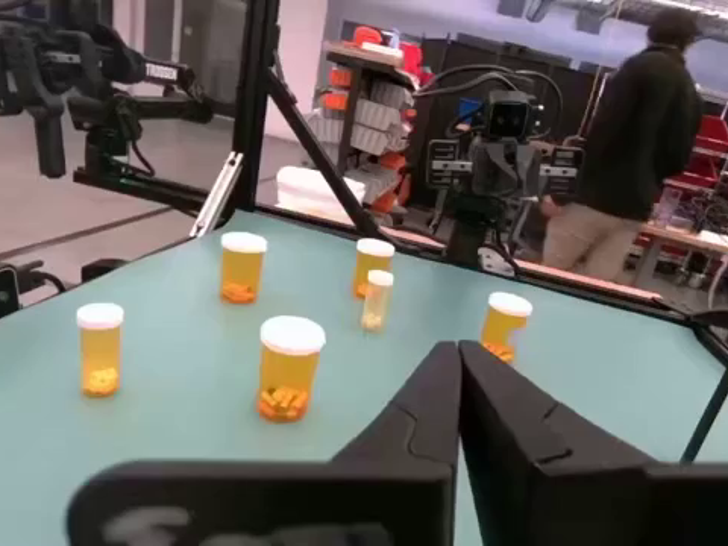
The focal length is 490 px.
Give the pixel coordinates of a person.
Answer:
(646,128)

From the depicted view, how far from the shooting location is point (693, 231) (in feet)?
7.536

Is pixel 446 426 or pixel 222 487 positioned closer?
pixel 222 487

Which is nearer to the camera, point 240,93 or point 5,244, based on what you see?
point 240,93

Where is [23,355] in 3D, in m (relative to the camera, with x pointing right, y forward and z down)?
(-0.249, 0.381, 0.061)

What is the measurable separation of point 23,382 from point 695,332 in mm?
791

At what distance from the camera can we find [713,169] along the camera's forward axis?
12.373 ft

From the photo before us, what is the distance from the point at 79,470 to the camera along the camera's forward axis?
29.4cm

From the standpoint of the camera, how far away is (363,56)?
2.595 m

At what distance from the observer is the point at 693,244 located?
2181 millimetres

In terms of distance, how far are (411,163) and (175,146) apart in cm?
198.3

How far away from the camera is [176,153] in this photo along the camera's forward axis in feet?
13.283

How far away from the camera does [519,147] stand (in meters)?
0.547

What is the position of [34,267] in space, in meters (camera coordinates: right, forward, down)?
(-0.284, 0.448, -0.004)

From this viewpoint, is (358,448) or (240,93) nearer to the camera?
(358,448)

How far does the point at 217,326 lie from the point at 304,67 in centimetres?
458.5

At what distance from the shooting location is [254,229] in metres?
0.747

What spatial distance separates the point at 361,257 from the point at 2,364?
1.122 ft
